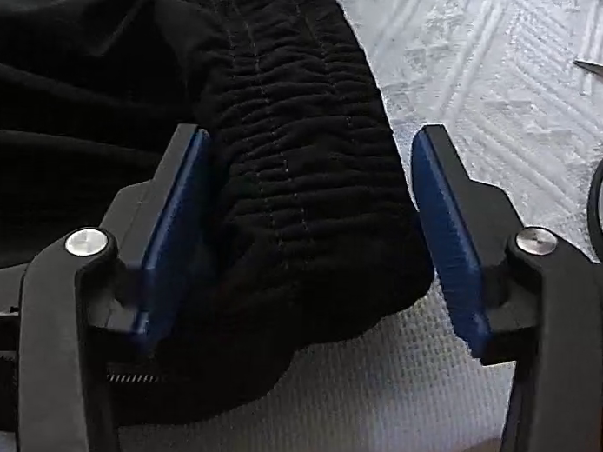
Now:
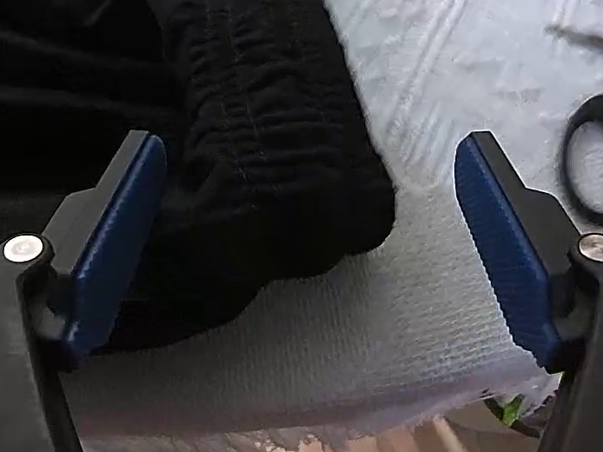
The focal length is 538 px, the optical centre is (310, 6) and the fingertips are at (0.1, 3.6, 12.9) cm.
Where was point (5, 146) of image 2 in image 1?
[12, 198]
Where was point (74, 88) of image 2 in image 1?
[85, 135]
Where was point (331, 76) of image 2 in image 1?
[372, 132]
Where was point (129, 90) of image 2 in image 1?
[146, 137]
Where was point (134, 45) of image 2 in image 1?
[150, 86]
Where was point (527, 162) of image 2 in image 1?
[558, 208]
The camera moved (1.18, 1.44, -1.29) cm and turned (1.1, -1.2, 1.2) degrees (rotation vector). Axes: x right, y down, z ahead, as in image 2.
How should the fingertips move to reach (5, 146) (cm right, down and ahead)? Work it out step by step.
In image 1: (12, 198)
Lens distortion: too large to triangulate
Estimated depth ~ 13.7 cm
Right of the camera ~ -9.0 cm
Down from the camera ~ 4.2 cm
Offset = (right, down, depth) - fingertips = (-9.0, 4.2, 13.7) - (0.1, 3.6, 12.9) = (-9.1, 0.6, 0.8) cm
Between the fingers? no
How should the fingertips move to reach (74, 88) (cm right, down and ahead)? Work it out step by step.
In image 1: (85, 135)
Lens distortion: too large to triangulate
Estimated depth ~ 14.9 cm
Right of the camera ~ -7.1 cm
Down from the camera ~ 2.5 cm
Offset = (right, down, depth) - fingertips = (-7.1, 2.5, 14.9) - (0.1, 3.6, 12.9) = (-7.2, -1.1, 2.0) cm
Between the fingers? no
